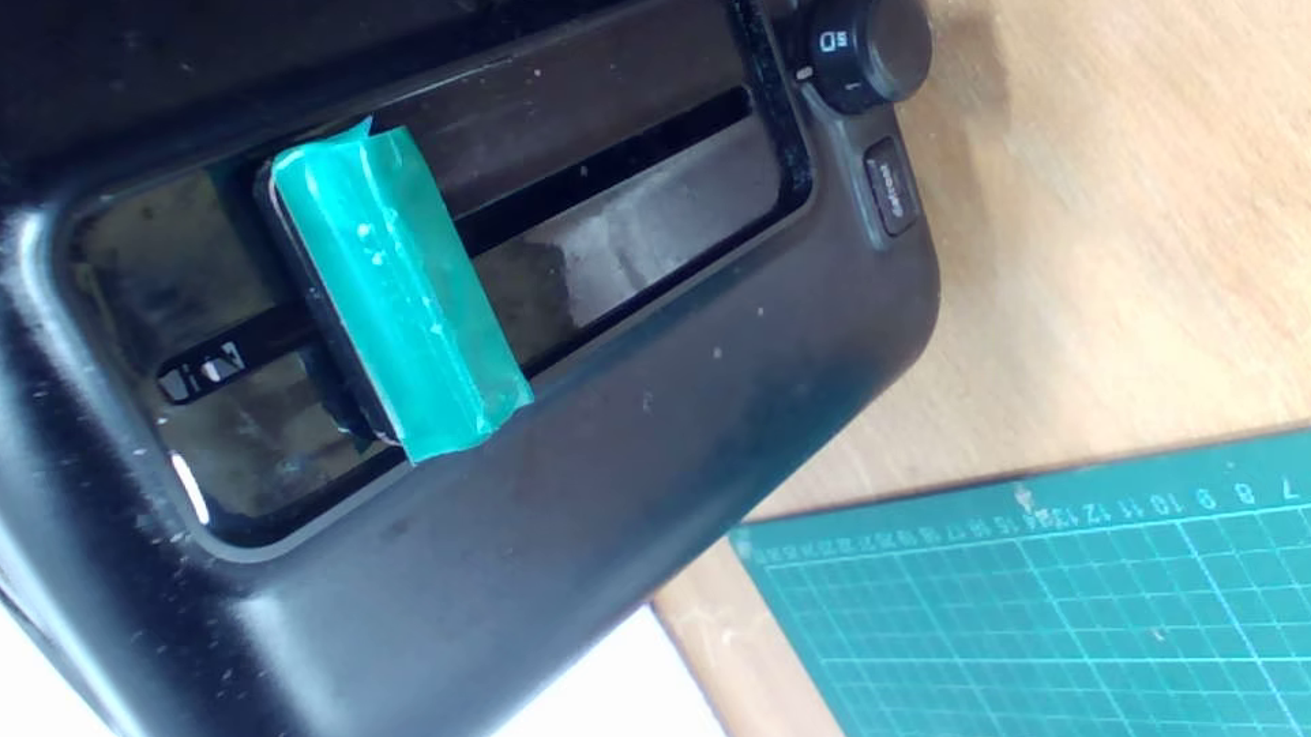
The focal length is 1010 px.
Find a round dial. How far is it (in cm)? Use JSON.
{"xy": [867, 48], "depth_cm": 26.3}
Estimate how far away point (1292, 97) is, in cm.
25.5
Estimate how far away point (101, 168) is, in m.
0.160
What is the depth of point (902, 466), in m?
0.411
